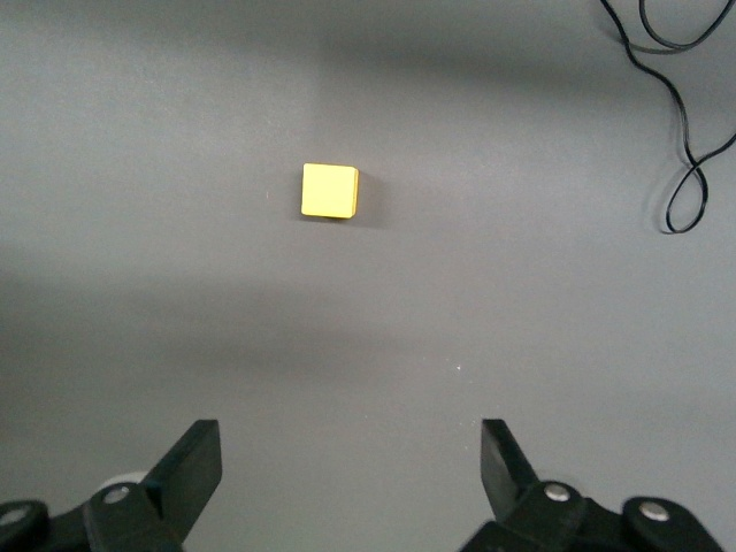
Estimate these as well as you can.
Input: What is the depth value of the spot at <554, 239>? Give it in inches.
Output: Looks like 19.0 inches.
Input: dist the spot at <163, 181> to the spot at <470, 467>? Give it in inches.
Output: I'd say 19.3 inches.
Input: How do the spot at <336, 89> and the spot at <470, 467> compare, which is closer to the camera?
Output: The spot at <336, 89>, I think.
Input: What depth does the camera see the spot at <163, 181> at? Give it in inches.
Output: It's about 19.3 inches away.
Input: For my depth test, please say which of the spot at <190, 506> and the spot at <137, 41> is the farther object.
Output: That's the spot at <137, 41>.
